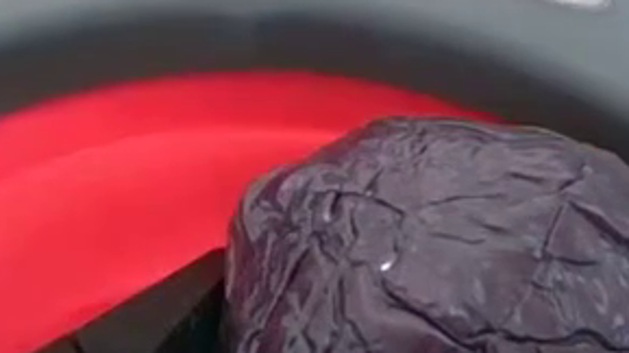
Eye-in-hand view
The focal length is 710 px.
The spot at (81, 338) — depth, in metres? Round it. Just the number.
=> 0.08
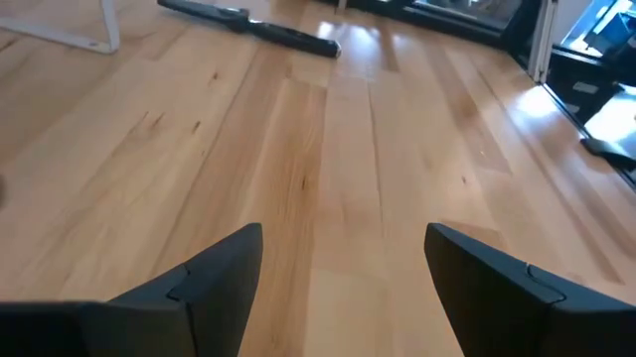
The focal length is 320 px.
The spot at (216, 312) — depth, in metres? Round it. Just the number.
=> 0.07
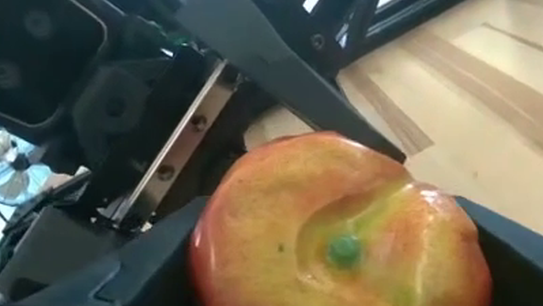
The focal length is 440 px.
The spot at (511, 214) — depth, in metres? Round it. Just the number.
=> 0.26
